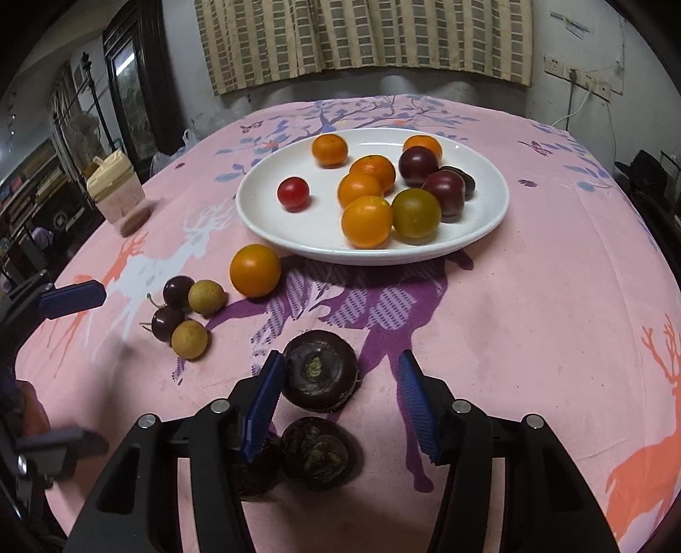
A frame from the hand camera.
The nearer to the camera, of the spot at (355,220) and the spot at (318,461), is the spot at (318,461).
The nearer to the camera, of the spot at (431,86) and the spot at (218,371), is the spot at (218,371).
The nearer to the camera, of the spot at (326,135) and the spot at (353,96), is the spot at (326,135).
